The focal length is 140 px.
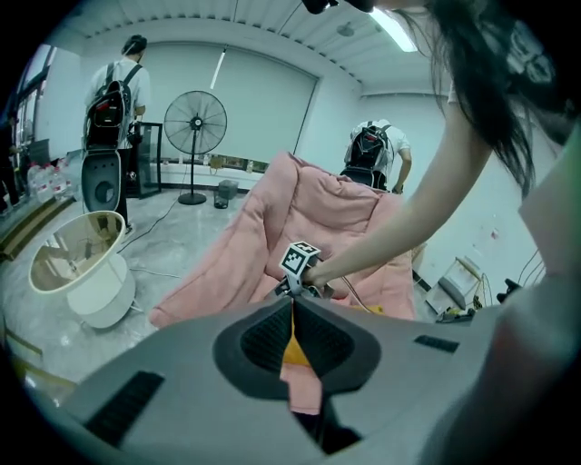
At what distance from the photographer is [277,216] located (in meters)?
0.516

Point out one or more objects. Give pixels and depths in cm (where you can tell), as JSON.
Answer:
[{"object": "standing fan", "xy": [196, 123], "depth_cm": 118.5}, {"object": "bin", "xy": [78, 272]}]

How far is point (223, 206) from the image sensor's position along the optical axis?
178.3cm

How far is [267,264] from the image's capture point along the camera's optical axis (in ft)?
1.731

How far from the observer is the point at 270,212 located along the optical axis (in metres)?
0.490

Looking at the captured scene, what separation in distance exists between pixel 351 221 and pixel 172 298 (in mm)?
626

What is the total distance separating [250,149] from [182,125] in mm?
1220

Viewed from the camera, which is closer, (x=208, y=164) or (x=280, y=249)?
(x=280, y=249)

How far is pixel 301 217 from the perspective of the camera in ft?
1.875

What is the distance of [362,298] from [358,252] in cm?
27.6

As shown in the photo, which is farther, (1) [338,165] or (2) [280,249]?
(1) [338,165]

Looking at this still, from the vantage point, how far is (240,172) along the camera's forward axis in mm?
2198

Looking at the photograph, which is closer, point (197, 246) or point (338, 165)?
point (197, 246)

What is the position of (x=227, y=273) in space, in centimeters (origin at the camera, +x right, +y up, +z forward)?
(-15.0, -10.6, 30.5)

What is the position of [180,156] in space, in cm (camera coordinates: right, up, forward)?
(-178.5, 120.2, 171.1)

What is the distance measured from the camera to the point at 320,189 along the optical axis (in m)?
0.549

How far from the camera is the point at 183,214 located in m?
1.380

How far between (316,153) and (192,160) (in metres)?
2.145
